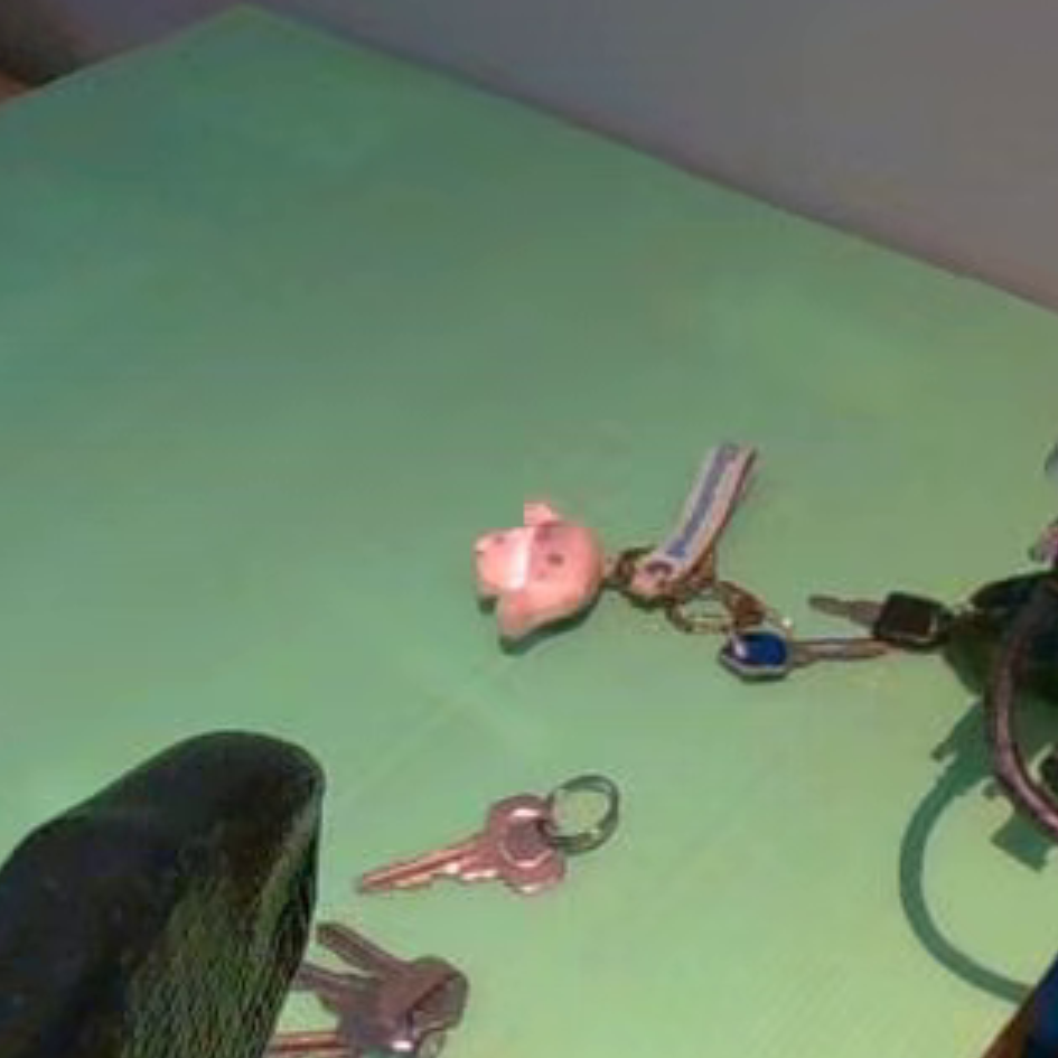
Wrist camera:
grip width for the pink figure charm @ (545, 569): 0.037 m.
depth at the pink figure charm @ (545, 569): 0.388 m.
